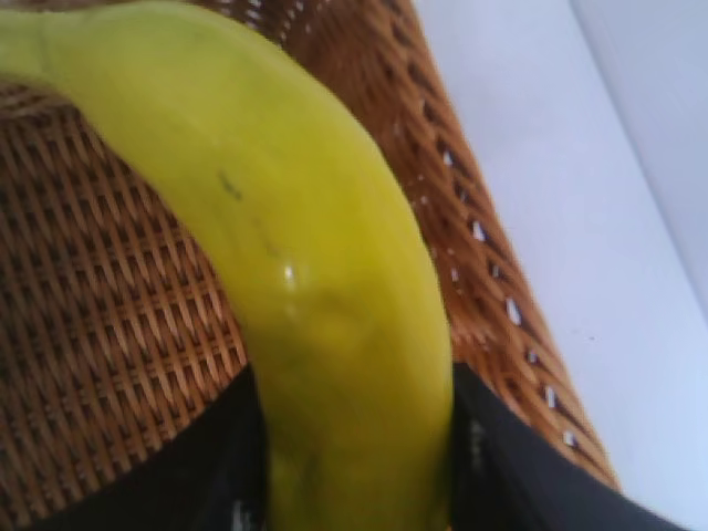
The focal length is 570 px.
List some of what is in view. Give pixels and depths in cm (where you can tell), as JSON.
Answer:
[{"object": "basket weave", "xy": [112, 310]}, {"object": "banana", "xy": [322, 277], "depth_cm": 7.9}]

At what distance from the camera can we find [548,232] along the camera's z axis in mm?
250

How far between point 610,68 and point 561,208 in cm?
7.8

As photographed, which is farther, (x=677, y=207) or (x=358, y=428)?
(x=677, y=207)

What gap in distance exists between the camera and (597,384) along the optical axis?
25.1 centimetres

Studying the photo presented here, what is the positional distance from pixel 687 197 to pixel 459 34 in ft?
0.47

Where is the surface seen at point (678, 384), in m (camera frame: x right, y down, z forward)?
(0.151, 0.062, 0.270)

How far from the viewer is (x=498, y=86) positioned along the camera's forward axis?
247 millimetres

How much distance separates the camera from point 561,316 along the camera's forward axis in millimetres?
248

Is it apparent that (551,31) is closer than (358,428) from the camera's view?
No

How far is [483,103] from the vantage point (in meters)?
0.24

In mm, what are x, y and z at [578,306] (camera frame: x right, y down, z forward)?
(97, 24, 252)

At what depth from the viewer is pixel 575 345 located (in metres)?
0.25

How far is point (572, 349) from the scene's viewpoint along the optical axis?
0.25 metres

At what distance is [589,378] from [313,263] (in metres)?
0.21

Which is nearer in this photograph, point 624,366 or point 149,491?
point 149,491

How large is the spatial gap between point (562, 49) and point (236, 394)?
233 millimetres

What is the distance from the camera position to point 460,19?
0.804ft
